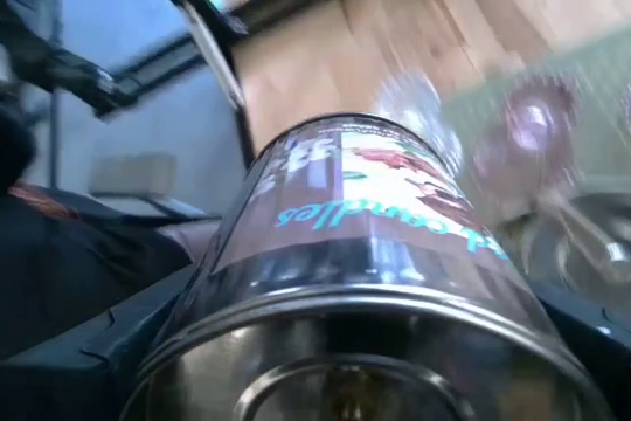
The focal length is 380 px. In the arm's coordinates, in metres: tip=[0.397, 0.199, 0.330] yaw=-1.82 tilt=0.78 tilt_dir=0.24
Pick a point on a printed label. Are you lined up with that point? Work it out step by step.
Printed label: at (365, 222)
Going straight down, the gripper lands at: (350, 275)
Error right in the image ~ 0.016 m
Error up in the image ~ 0.004 m
Image right, in the arm's axes = (cos(yaw), sin(yaw)) = (cos(-1.82), sin(-1.82)) = (-0.247, -0.969)
Image up, in the arm's axes = (-sin(yaw), cos(yaw)) = (0.969, -0.247)
Move = error right * image right + error up * image up = 0.016 * (-0.247, -0.969) + 0.004 * (0.969, -0.247) = (0.000, -0.016) m
Target = tip + move = (0.397, 0.199) + (0.000, -0.016) = (0.397, 0.183) m
Distance to move = sqrt(0.000**2 + (-0.016)**2) = 0.016 m
Lined up (within 0.02 m)? 0.016 < 0.02, so yes
